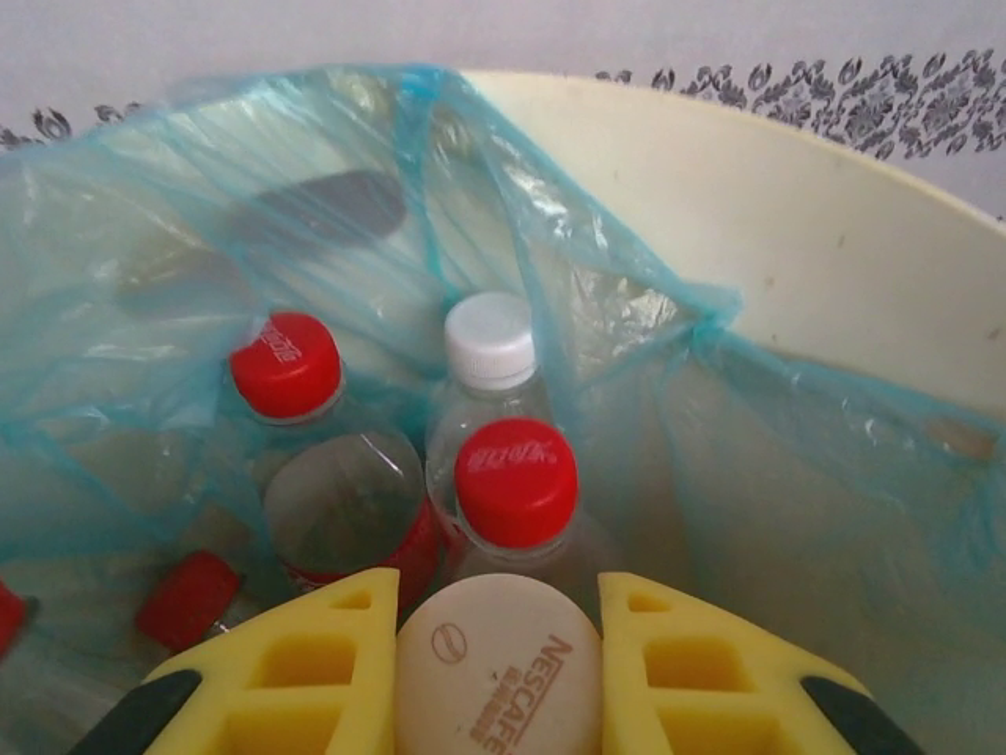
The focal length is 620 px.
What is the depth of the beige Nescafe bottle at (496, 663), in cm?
7.0
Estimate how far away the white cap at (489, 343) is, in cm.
19.4
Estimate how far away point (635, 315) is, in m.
0.191
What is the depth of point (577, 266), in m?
0.185
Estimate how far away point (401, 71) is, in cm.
16.5
